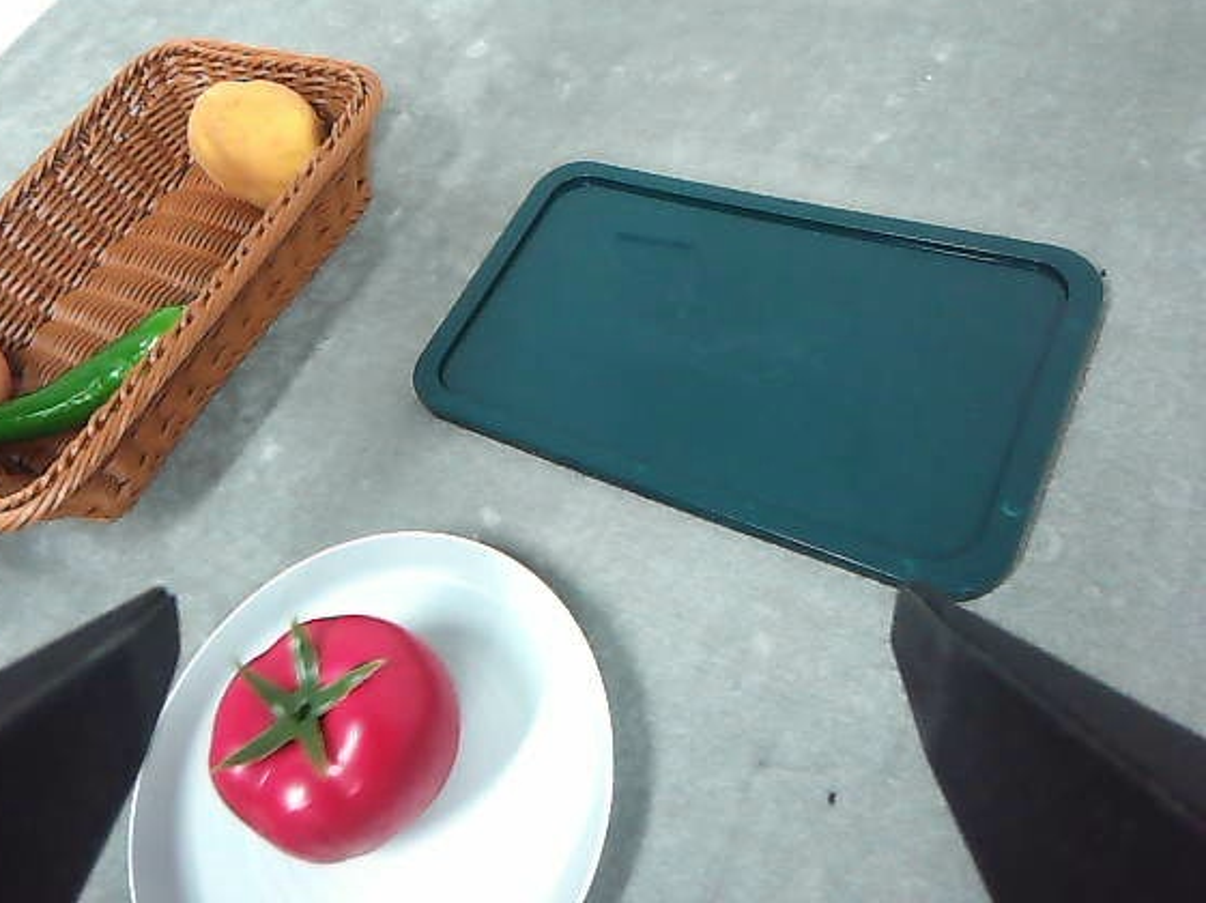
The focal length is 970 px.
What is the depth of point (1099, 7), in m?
0.477
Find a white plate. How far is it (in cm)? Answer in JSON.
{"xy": [514, 826], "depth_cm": 33.6}
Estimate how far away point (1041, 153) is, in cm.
43.8
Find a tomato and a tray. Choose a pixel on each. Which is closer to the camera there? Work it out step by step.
Tomato: at (338, 725), depth ≈ 31.6 cm
Tray: at (845, 385), depth ≈ 39.7 cm
Depths: 31.6 < 39.7
Closer to the camera: tomato
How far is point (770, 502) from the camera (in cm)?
37.7
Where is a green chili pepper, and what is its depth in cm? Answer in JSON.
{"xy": [61, 407], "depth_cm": 47.2}
